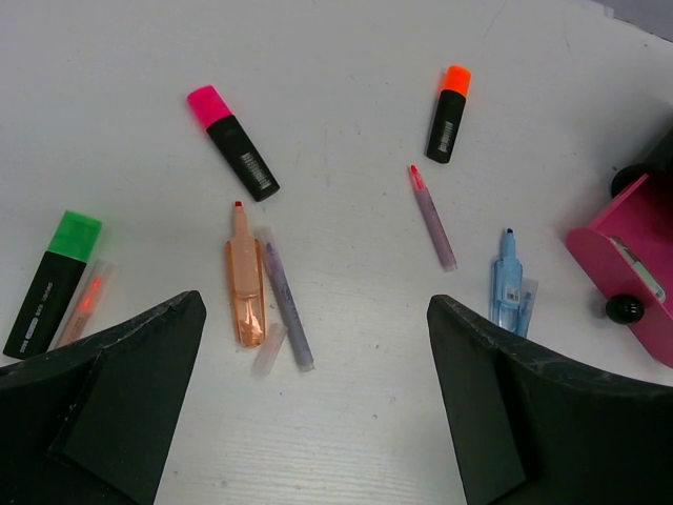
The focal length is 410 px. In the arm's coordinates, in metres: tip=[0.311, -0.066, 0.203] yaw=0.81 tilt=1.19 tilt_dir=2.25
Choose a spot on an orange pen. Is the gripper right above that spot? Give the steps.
Orange pen: at (244, 249)
Spot straight below the gripper: (252, 341)
Error right in the image: about -0.011 m
Error up in the image: about 0.070 m
Image right, in the arm's axes = (cos(yaw), sin(yaw)) = (cos(0.81), sin(0.81)) = (0.689, 0.724)
Image up, in the arm's axes = (-sin(yaw), cos(yaw)) = (-0.724, 0.689)
Move = error right * image right + error up * image up = -0.011 * (0.689, 0.724) + 0.070 * (-0.724, 0.689) = (-0.058, 0.040) m
New position = tip + move = (0.311, -0.066) + (-0.058, 0.040) = (0.253, -0.026) m
Distance to move = sqrt((-0.058)^2 + 0.040^2) = 0.070 m
Lined up (within 0.02 m)? 0.070 >= 0.02, so no
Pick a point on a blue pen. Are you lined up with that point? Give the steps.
Blue pen: at (508, 270)
Spot straight below the gripper: (252, 341)
Error right in the image: about 0.232 m
Error up in the image: about 0.070 m
Image right, in the arm's axes = (cos(yaw), sin(yaw)) = (cos(0.81), sin(0.81)) = (0.689, 0.724)
Image up, in the arm's axes = (-sin(yaw), cos(yaw)) = (-0.724, 0.689)
Move = error right * image right + error up * image up = 0.232 * (0.689, 0.724) + 0.070 * (-0.724, 0.689) = (0.109, 0.216) m
New position = tip + move = (0.311, -0.066) + (0.109, 0.216) = (0.420, 0.150) m
Distance to move = sqrt(0.109^2 + 0.216^2) = 0.242 m
Lined up (within 0.02 m)? 0.242 >= 0.02, so no
